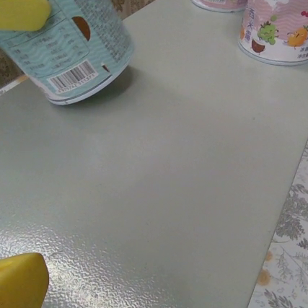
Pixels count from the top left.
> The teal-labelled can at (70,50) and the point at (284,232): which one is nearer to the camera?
Closer: the teal-labelled can at (70,50)
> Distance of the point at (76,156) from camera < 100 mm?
no
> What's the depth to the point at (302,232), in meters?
Looks like 0.49 m.
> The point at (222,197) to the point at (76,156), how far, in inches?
Straight line: 3 in.
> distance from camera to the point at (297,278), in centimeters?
Close to 44 cm.
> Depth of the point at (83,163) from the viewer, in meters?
Its depth is about 0.17 m.
